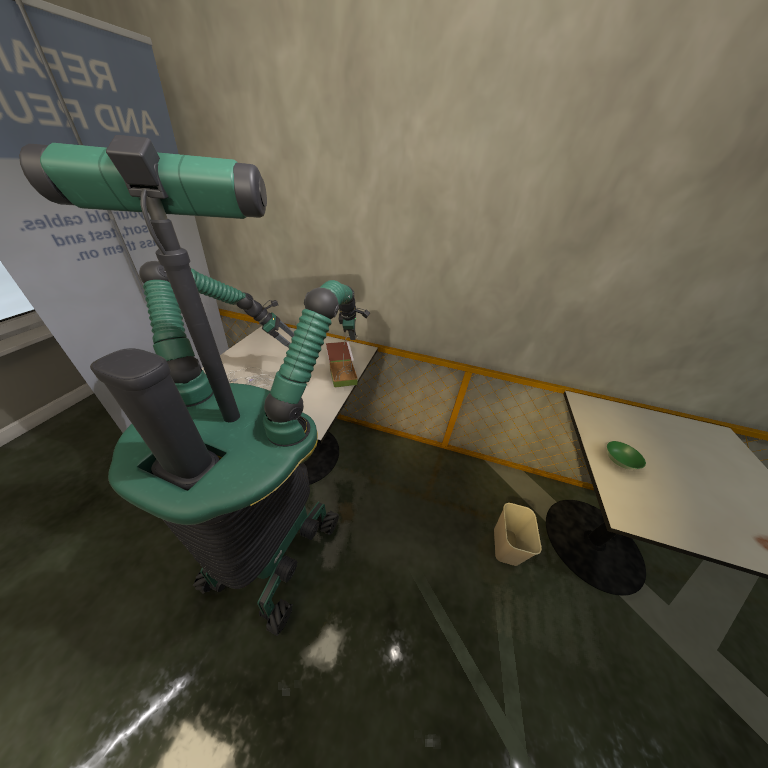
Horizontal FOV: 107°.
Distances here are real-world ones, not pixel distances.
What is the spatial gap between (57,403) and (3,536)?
3.359 ft

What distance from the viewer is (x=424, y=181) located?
4.112 feet

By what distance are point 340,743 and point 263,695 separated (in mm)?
344

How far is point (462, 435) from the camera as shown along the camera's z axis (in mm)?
2090

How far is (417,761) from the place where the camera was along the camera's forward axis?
1.04 m

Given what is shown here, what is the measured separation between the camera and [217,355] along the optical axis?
769 millimetres

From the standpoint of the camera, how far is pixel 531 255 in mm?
1302

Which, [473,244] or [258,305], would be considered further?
[473,244]

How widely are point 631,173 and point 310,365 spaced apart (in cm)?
137.7

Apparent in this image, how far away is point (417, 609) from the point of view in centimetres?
139.3

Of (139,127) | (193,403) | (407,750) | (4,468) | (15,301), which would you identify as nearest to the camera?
(193,403)

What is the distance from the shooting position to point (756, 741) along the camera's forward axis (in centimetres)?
114.6

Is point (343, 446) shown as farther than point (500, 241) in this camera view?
Yes

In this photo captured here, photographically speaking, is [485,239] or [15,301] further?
[15,301]

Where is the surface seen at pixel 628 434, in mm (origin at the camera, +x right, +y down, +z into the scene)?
(1181, 244, 1365)

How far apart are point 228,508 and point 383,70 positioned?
1611mm

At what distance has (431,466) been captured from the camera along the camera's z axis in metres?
2.05

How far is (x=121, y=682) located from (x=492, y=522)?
73.64 inches

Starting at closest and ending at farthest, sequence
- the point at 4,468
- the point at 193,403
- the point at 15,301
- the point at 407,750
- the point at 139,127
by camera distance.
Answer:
the point at 193,403
the point at 407,750
the point at 139,127
the point at 4,468
the point at 15,301

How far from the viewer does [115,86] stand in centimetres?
110.9

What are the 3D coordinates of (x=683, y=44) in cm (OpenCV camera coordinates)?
(91.8, -104.1, 86.6)

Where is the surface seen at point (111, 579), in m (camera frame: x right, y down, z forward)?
(-1.339, 0.961, 1.389)

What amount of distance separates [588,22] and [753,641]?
8.987 feet
